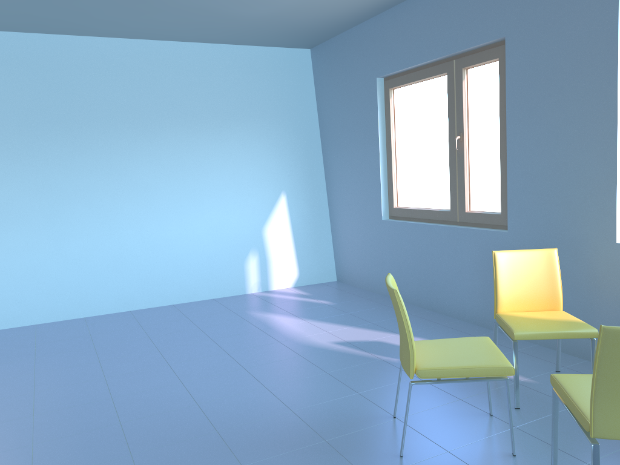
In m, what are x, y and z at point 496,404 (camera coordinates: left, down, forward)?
(-0.92, 0.85, 2.64)

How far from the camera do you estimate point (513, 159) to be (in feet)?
11.4

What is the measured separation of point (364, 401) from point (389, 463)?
599 millimetres

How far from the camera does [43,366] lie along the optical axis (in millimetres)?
3555

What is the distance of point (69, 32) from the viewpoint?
467 cm

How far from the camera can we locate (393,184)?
4791 millimetres

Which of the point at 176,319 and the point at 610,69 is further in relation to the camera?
the point at 176,319

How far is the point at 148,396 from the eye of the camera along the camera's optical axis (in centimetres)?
297

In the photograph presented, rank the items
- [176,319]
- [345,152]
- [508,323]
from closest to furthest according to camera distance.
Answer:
1. [508,323]
2. [176,319]
3. [345,152]

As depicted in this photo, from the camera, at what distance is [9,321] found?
15.0ft

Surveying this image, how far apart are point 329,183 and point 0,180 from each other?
3054mm

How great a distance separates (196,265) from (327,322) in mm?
1596

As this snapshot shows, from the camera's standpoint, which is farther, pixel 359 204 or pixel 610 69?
pixel 359 204

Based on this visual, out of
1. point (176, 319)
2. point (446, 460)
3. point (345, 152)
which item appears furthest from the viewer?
point (345, 152)

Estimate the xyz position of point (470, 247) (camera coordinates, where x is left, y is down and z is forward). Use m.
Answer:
(-1.17, 0.11, 3.92)

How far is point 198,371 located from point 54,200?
90.7 inches

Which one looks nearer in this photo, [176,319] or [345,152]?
[176,319]

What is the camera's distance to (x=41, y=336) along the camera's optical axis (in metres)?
4.28

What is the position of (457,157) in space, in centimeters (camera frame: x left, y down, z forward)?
(-110, -56, 402)

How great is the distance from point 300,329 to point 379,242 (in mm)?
1320

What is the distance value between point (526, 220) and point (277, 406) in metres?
1.96

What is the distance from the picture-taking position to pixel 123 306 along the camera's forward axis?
493 cm

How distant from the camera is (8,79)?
14.9 ft
